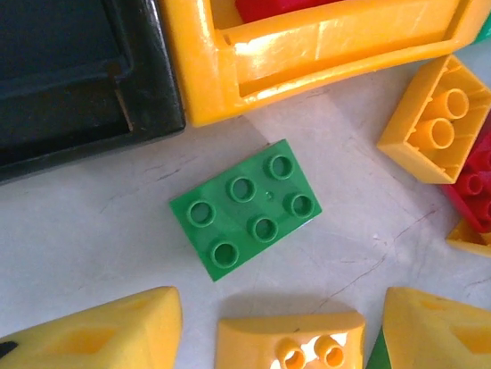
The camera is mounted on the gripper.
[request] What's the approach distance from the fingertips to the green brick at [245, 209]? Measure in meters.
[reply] Approx. 0.038 meters.
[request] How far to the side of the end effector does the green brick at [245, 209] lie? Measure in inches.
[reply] For the green brick at [245, 209]: 0.5 inches left.
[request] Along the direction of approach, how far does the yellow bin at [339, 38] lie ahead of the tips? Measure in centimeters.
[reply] 5.2 centimeters or so.
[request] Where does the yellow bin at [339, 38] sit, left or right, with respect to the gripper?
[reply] Looks like right.
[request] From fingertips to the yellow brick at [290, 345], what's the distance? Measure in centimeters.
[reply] 4.2 centimeters in a straight line.
